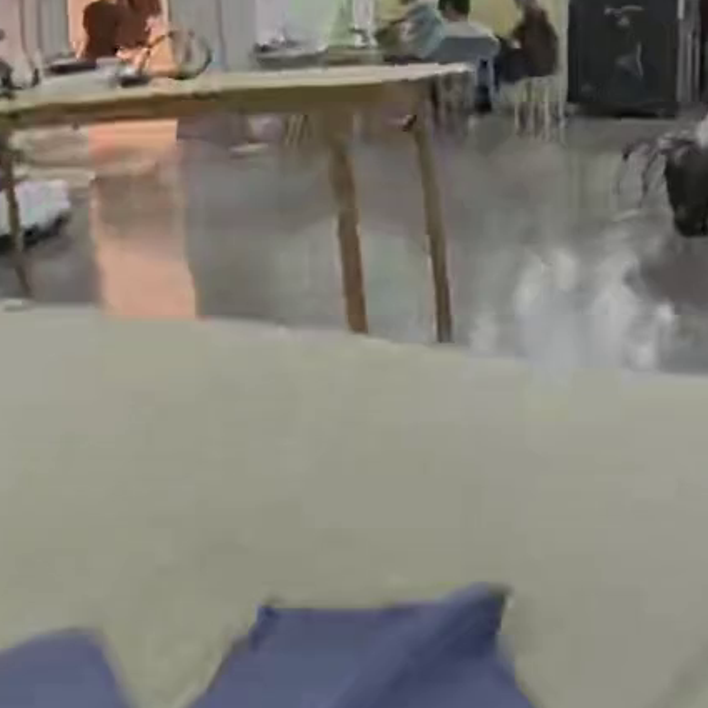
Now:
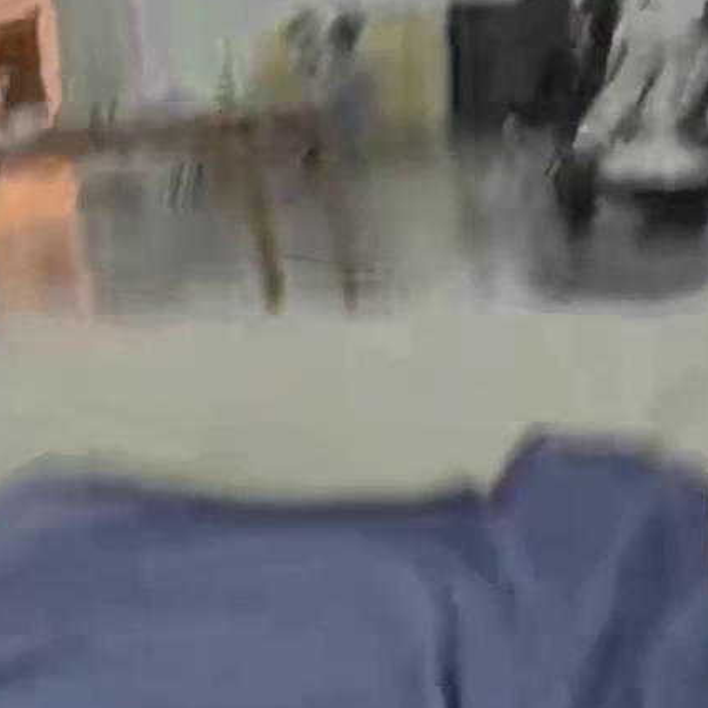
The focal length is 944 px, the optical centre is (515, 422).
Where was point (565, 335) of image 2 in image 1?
[691, 410]
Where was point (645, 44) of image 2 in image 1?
out of view
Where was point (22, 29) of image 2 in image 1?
out of view
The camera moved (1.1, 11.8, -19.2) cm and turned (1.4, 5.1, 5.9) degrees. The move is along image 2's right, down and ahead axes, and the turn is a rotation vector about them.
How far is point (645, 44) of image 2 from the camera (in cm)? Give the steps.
In image 1: out of view, so can't triangulate
Estimated depth ≈ 372.7 cm
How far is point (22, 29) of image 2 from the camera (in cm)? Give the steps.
In image 1: out of view, so can't triangulate
Estimated depth ≈ 679.0 cm
